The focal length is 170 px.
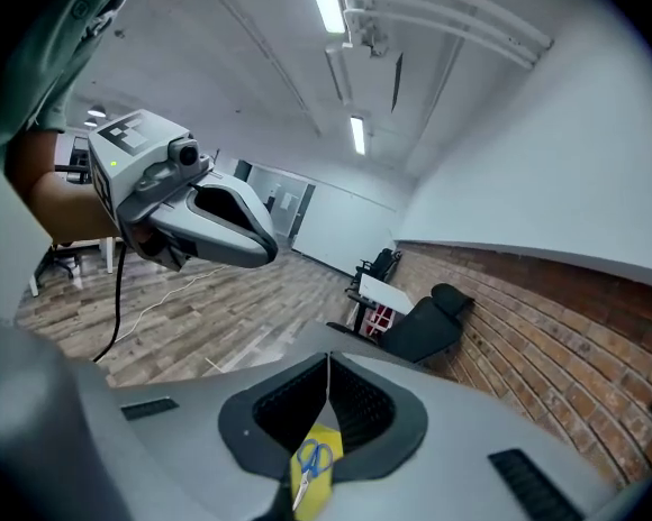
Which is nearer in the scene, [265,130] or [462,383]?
[462,383]

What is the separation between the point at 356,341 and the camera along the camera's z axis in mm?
681

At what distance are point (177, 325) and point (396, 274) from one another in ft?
10.053

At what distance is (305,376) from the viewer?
81 mm

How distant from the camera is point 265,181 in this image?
4768mm

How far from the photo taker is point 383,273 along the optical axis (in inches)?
125.12

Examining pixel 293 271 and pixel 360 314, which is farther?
pixel 293 271

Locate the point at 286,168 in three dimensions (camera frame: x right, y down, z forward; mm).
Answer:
(-1071, -2460, 4252)

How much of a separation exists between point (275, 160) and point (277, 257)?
271.8cm

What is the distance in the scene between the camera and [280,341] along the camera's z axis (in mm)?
1468

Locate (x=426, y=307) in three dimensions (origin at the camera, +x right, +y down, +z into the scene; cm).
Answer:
(69.7, 31.8, 104.6)

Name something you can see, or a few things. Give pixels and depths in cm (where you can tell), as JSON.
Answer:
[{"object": "scissors", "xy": [313, 462]}, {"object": "black chair", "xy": [431, 319], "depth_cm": 92.3}, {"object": "red brick wall", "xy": [553, 329]}]

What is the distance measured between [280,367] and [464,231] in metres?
1.318

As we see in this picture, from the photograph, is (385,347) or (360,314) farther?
(360,314)

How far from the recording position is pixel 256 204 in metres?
0.153

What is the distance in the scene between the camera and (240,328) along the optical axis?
1414 mm

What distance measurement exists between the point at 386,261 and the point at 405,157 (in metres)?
2.260

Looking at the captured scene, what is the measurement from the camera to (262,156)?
415.7cm
